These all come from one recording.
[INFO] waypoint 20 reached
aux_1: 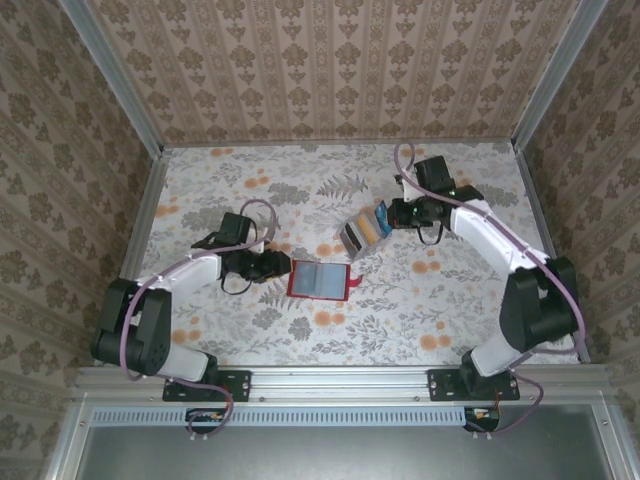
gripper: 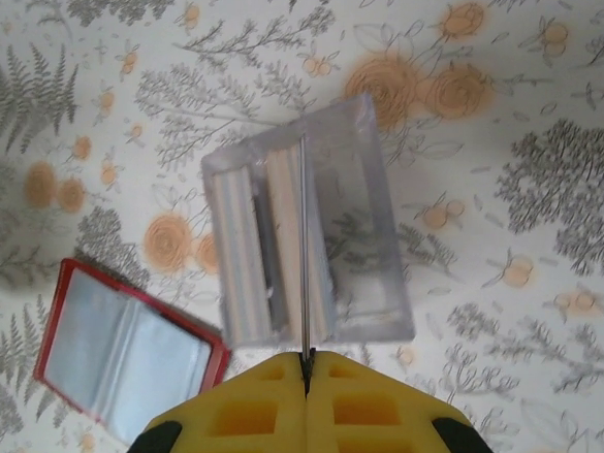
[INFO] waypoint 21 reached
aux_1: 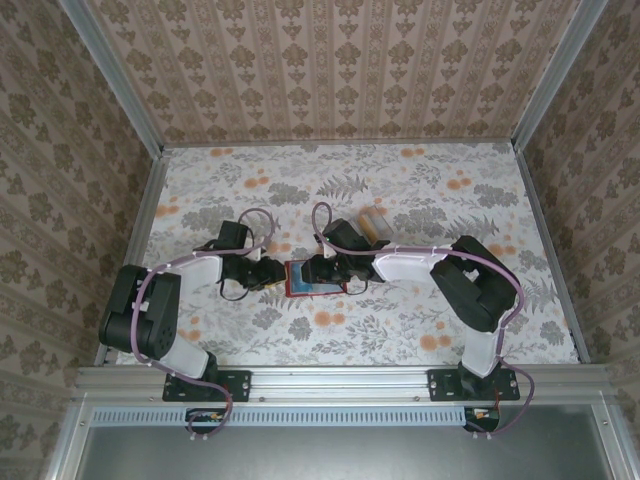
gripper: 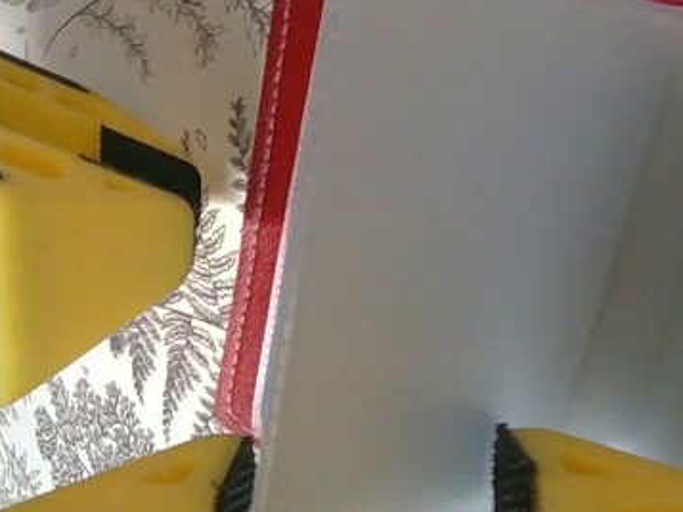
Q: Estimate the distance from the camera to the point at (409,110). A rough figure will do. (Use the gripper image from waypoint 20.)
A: About 22 centimeters.
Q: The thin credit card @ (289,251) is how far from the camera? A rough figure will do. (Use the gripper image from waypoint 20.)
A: The camera is 18 centimeters from the thin credit card @ (289,251).
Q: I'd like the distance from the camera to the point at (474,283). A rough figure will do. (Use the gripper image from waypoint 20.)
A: About 21 centimeters.
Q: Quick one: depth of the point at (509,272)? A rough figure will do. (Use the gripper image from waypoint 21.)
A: Its depth is about 9 centimeters.
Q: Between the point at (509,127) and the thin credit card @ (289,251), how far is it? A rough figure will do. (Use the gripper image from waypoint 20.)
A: Around 13 centimeters.
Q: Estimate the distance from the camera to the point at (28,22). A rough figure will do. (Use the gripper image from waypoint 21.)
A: 21 centimeters.
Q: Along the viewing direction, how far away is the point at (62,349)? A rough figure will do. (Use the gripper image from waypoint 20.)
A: It's about 31 centimeters away.
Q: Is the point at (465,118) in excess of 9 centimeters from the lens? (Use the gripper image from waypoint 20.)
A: yes
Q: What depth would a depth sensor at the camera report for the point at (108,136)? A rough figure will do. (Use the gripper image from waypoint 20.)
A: It's 31 centimeters away.
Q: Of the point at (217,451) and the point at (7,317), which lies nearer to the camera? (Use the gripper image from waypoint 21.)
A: Going with the point at (217,451).
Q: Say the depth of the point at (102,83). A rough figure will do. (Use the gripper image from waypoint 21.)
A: Maybe 19 centimeters.
